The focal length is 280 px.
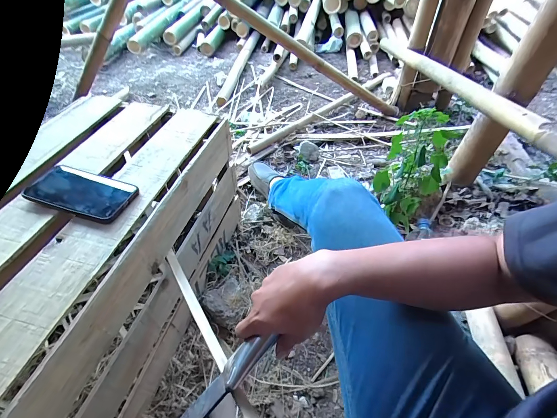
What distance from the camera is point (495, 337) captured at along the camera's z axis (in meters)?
0.545

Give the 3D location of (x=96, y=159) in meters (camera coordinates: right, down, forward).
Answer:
(-0.334, -0.091, 0.517)

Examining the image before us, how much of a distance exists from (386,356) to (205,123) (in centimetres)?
53.4

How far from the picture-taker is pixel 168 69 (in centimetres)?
175.9

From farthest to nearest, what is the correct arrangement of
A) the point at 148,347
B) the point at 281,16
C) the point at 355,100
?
1. the point at 281,16
2. the point at 355,100
3. the point at 148,347

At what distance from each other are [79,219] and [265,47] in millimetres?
1773

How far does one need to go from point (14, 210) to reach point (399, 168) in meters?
0.770

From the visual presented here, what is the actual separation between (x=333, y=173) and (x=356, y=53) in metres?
1.037

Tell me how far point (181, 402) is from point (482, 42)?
193.1cm

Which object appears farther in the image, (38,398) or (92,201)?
(92,201)

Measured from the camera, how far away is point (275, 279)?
0.317m

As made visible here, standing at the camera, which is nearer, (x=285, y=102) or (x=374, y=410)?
(x=374, y=410)

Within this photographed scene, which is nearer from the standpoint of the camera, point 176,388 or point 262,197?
point 176,388

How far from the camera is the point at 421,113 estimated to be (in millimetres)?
614

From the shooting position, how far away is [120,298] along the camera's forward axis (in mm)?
402

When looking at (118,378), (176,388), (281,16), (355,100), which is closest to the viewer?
(118,378)

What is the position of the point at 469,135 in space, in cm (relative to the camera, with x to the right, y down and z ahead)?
(55.0, -21.1, 81.3)

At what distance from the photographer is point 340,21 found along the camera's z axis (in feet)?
5.506

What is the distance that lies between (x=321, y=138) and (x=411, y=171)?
519 millimetres

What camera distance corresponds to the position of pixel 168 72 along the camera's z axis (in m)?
1.725

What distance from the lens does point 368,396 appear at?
350 mm

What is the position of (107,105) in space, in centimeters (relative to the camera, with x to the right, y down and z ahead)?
(-39.7, -24.1, 65.6)

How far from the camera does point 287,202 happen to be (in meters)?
0.694
